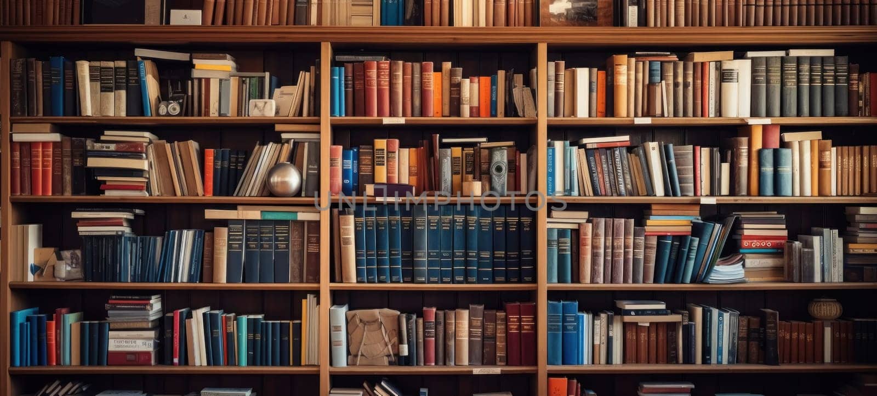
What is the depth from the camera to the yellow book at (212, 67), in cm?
287.3
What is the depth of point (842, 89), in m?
2.805
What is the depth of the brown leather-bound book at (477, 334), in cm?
283.0
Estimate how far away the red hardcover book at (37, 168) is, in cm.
280.7
